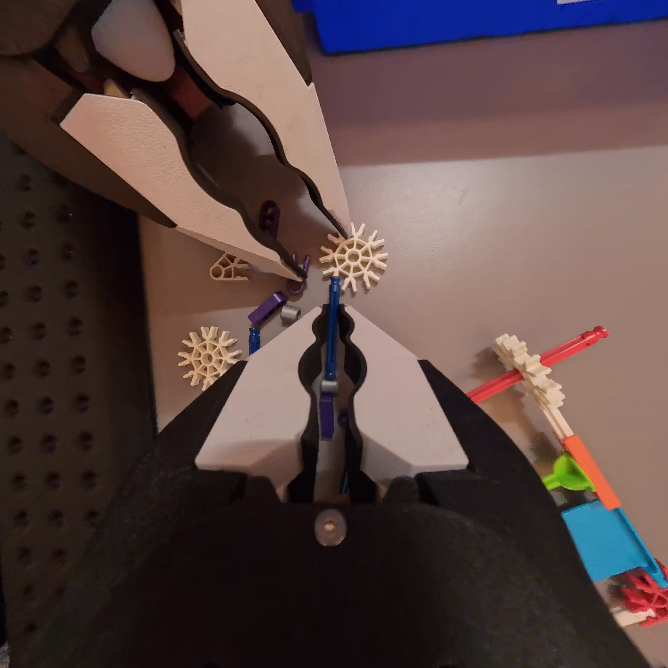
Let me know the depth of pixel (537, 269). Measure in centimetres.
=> About 14.9 centimetres from the camera.
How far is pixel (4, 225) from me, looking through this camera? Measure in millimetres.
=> I'd estimate 163 millimetres.
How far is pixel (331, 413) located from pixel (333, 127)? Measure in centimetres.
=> Roughly 16.3 centimetres.
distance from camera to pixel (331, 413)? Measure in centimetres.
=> The depth is 15.3 centimetres.
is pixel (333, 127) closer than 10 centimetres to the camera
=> no
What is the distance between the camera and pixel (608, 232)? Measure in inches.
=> Its depth is about 5.7 inches.
